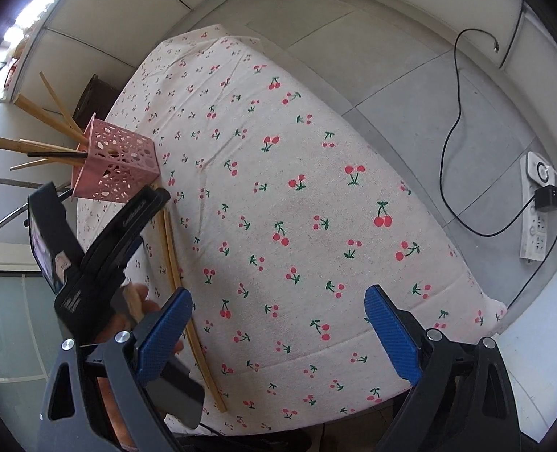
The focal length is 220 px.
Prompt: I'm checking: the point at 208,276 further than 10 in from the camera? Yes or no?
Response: no

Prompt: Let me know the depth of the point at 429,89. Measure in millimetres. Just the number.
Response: 332

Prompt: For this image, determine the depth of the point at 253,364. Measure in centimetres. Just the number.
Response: 17.2

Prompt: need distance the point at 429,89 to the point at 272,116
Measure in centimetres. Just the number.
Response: 41.5

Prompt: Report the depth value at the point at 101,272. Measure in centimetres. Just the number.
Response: 11.0

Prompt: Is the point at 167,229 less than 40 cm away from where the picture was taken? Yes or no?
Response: yes

